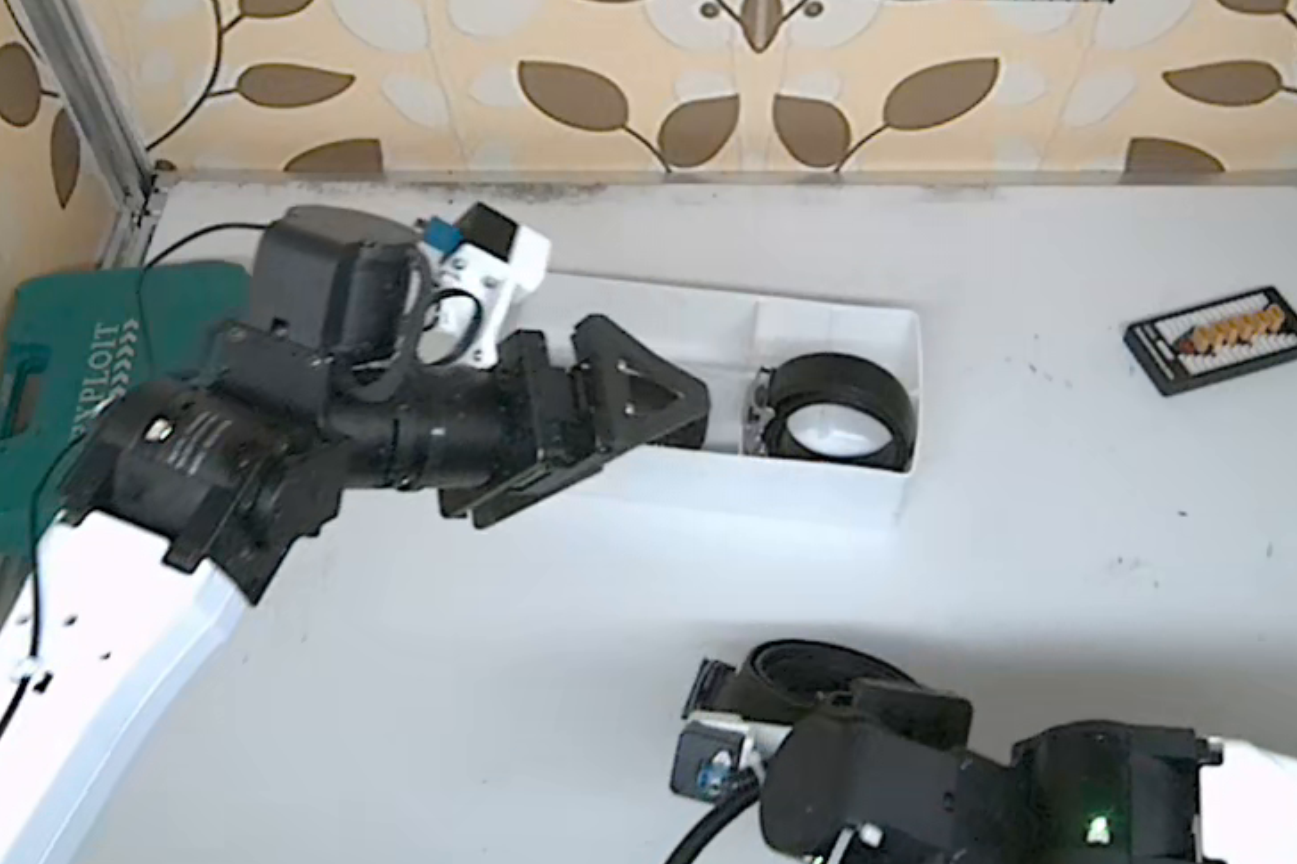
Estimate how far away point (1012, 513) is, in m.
1.008
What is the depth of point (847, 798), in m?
0.511
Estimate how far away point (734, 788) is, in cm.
59.6
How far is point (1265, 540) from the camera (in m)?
0.987
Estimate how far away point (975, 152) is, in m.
1.243
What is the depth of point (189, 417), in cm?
49.0
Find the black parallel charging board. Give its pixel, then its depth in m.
(1231, 337), 1.091 m
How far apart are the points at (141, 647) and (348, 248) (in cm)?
16.7
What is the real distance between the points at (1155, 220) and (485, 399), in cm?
80.2
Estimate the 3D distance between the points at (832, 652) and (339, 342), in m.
0.429
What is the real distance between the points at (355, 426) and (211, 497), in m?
0.092
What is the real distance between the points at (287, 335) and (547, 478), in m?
0.136
